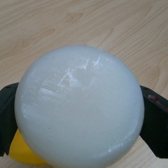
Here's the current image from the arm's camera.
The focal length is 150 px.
1. Now determine: the point at (x=60, y=17) or the ball seen at (x=79, y=106), which is farther from the camera?
The point at (x=60, y=17).
2. What's the depth to the point at (x=72, y=38)? No need to be exact.
25 centimetres or so.
3. How far back from the lens is the point at (x=26, y=113)? No need to be exact.
Roughly 6 centimetres from the viewpoint.
4. depth from camera for the point at (x=3, y=108)
No need to be exact.
It's about 6 centimetres away.
5. I need the actual distance from the ball seen at (x=79, y=106) to the point at (x=60, y=17), not the on-screen one. No need to be exact.
Around 25 centimetres, point to point.
6. How far from the camera would you say the point at (x=61, y=76) is? No need to be exact.
7 centimetres.
7. Estimate the real-world distance between the point at (x=72, y=38) and the point at (x=3, y=108). No need to be exact.
Estimated: 21 centimetres.
